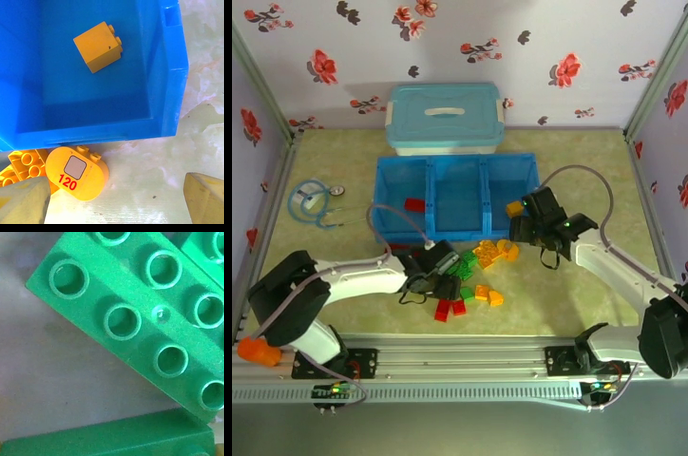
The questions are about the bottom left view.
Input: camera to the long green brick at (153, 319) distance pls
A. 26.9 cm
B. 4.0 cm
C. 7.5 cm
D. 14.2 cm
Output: C
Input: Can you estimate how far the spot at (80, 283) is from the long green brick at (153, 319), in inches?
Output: 0.8 in.
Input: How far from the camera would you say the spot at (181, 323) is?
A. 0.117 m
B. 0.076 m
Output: B
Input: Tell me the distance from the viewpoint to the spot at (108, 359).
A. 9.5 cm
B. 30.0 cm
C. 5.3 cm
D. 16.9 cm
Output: A
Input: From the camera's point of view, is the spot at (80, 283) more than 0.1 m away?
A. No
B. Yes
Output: A
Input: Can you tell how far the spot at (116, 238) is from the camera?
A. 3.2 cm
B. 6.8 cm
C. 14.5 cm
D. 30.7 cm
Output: B
